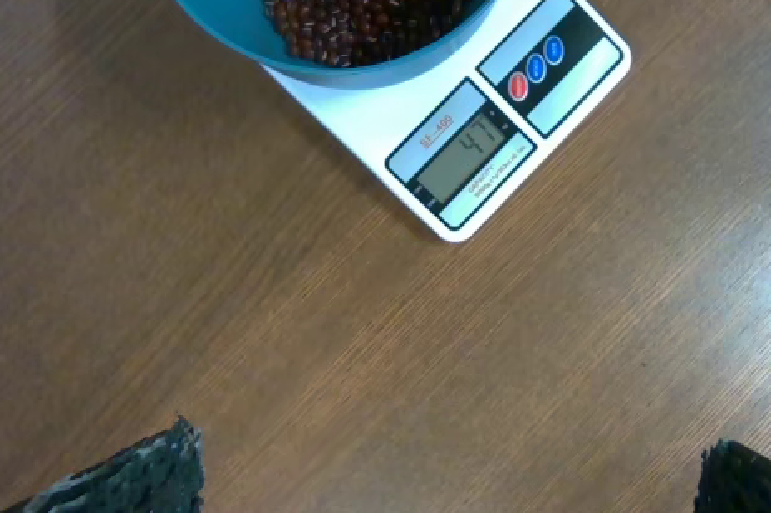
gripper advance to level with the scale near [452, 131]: 0.234 m
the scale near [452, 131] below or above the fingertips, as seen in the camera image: above
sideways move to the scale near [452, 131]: 0.004 m to the left
